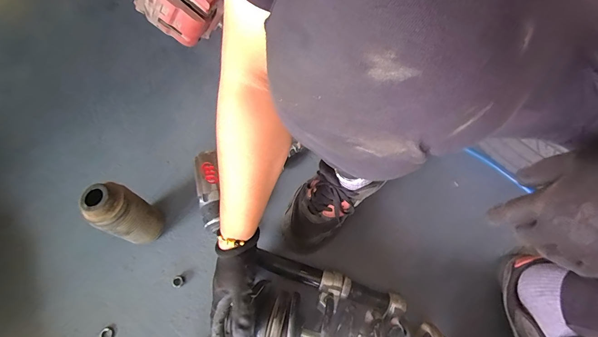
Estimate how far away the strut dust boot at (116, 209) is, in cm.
56.0
